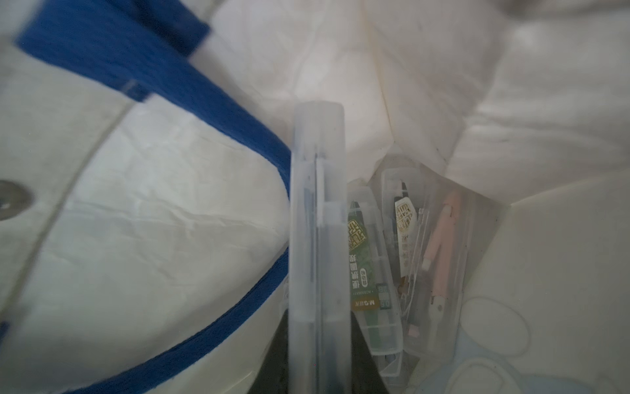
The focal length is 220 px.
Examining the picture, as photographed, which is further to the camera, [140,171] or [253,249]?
[253,249]

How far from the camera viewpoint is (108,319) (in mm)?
109

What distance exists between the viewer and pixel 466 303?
6.67 inches

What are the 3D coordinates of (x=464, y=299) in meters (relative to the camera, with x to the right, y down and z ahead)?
(0.112, 0.076, 0.171)

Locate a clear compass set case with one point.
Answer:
[317,211]

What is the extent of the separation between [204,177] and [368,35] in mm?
106

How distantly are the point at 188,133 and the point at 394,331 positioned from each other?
0.177m

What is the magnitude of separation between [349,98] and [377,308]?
140mm

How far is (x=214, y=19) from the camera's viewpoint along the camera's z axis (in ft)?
0.234

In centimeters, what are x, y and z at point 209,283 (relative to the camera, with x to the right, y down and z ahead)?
(-7.8, 5.9, 15.5)

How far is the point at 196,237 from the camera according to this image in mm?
146

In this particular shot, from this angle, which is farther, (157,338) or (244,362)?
(244,362)

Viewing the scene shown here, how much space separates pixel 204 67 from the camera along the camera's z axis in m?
0.081

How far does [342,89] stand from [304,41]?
3.5cm

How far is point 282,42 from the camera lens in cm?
8.3

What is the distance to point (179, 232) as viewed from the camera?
13.7 cm

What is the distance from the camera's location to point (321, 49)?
0.091 m

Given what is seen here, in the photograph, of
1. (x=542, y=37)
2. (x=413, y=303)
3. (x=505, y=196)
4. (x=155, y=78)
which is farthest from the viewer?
(x=413, y=303)
